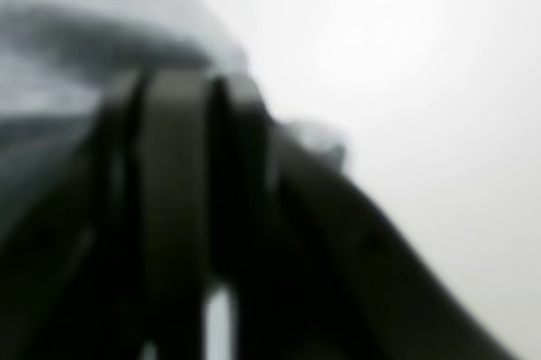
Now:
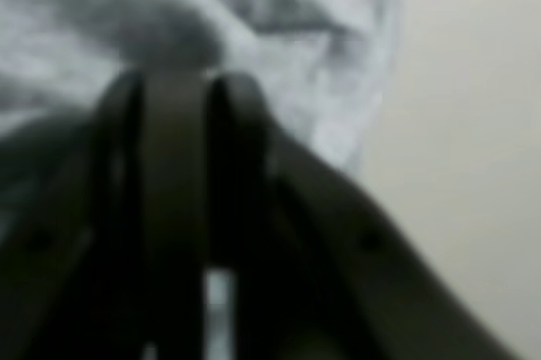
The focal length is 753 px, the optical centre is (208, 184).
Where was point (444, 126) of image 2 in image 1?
out of view
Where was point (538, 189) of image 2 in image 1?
out of view
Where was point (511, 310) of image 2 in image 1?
out of view
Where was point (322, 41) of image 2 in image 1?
out of view
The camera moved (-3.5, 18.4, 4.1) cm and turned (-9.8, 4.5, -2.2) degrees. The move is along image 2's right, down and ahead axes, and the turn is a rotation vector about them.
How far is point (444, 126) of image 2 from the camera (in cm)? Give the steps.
Match in image 1: out of view, so can't triangulate
Depth by eye ≈ 25.8 cm
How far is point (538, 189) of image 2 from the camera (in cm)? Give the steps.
Match in image 1: out of view, so can't triangulate
Depth by eye ≈ 28.9 cm
